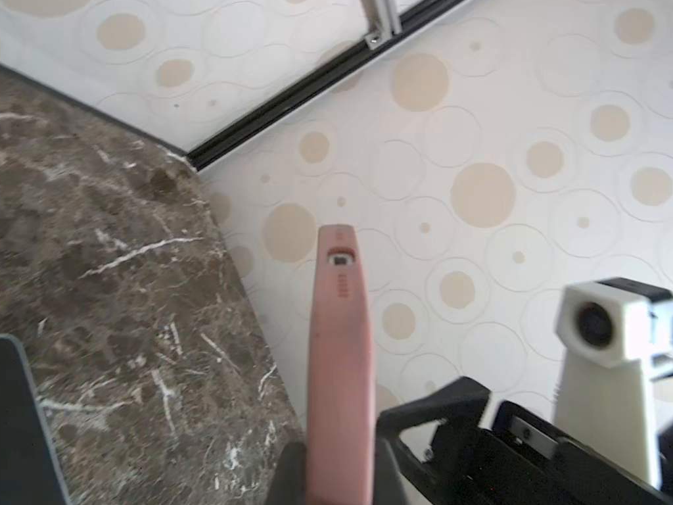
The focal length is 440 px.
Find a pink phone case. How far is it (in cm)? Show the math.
Pixel: (339, 369)
Endpoints: (307, 415), (375, 416)
Size in pixels = √((375 - 307)² + (416 - 415)²) = 68 px
Real size ≈ 1.1 cm
Depth = focal length · real size / size in pixels = 440 · 1.1 / 68 = 7.1 cm
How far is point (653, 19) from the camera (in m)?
0.72
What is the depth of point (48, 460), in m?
0.31
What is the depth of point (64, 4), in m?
0.48
